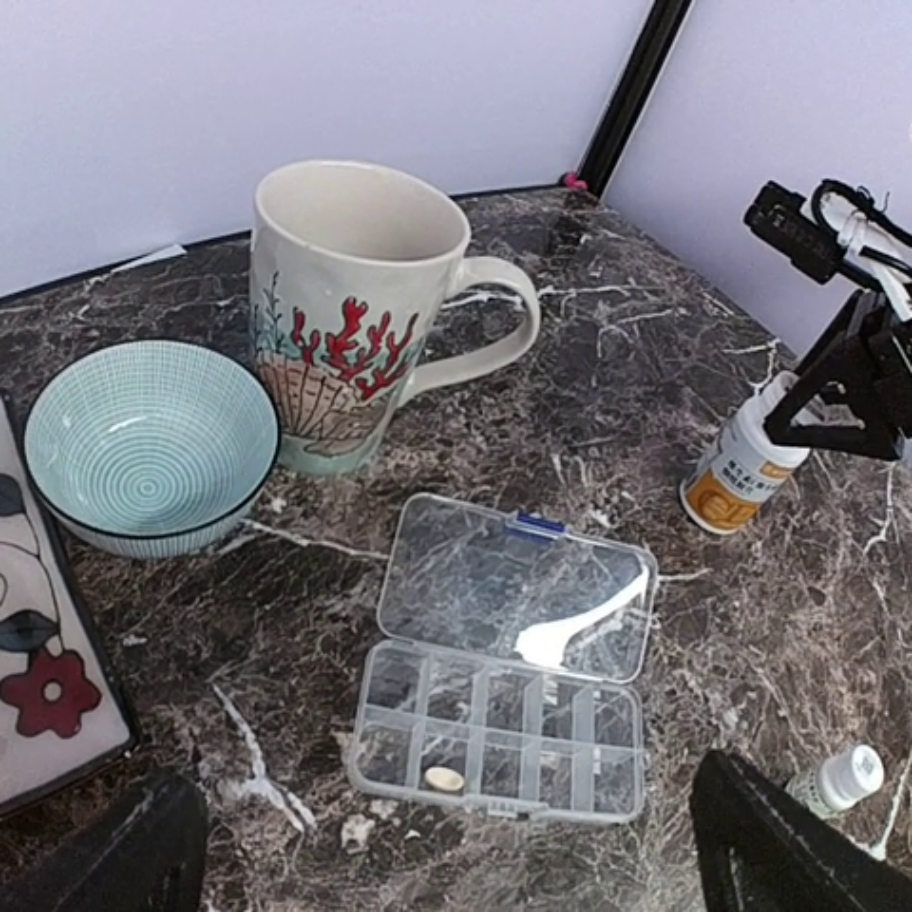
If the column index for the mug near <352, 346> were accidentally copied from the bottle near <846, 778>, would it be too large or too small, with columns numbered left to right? too large
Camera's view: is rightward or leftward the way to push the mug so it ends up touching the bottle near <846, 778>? rightward
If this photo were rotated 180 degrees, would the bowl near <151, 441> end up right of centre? yes
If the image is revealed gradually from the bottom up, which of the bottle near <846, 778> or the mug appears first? the bottle
